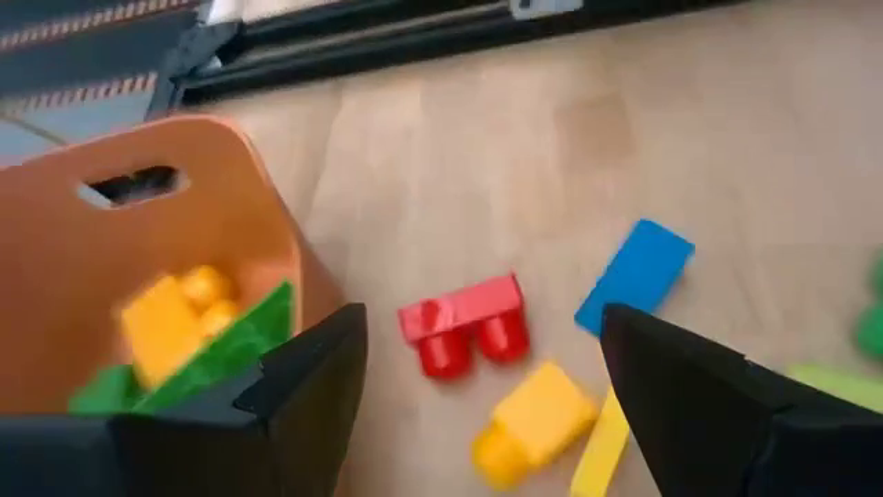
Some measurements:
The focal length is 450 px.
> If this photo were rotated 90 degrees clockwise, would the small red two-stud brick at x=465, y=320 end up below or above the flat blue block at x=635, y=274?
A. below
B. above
B. above
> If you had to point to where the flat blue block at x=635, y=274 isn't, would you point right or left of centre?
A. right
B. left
B. left
